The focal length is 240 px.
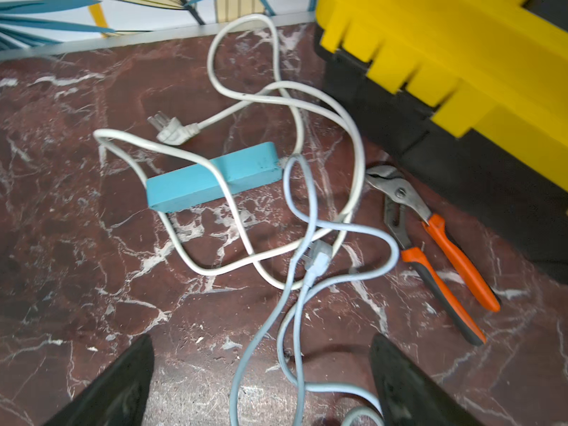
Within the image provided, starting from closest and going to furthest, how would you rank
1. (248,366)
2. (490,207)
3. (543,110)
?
(543,110)
(490,207)
(248,366)

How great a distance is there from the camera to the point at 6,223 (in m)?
0.306

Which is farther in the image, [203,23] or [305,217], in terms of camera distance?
[203,23]

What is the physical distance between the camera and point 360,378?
28.3cm

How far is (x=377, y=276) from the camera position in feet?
0.938

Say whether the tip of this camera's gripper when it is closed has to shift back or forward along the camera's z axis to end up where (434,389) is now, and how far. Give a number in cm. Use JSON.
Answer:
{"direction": "back", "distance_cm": 2.3}

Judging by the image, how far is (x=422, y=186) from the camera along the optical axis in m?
0.307

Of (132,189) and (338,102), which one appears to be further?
(132,189)

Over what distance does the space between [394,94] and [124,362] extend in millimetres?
217

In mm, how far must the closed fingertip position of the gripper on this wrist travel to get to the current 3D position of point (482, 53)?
190

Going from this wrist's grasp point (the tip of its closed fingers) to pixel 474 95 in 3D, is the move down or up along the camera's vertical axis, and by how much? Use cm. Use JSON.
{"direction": "up", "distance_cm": 11.8}

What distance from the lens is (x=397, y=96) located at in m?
0.188

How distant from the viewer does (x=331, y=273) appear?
29.8 centimetres

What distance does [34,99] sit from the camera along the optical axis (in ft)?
1.081

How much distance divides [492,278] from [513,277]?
0.022m

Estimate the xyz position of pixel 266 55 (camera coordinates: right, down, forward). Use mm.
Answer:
(-27, -207, 334)

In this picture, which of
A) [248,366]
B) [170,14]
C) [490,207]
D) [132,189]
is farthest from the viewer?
[170,14]

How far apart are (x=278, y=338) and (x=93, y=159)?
0.341 meters

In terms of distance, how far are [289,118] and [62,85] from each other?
354 millimetres

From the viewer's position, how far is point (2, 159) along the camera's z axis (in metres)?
0.318

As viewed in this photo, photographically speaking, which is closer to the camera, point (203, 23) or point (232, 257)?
point (232, 257)

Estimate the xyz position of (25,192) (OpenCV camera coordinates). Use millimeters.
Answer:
(-379, -28, 311)

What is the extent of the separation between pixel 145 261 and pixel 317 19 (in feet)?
1.019

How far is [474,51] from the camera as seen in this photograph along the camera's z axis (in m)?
0.150

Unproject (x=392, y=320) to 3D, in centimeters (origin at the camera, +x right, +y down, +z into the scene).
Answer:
(12.3, 11.5, 29.1)

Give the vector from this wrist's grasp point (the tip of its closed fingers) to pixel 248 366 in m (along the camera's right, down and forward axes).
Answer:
(-0.035, 0.122, 0.189)

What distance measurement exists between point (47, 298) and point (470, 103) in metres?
0.490
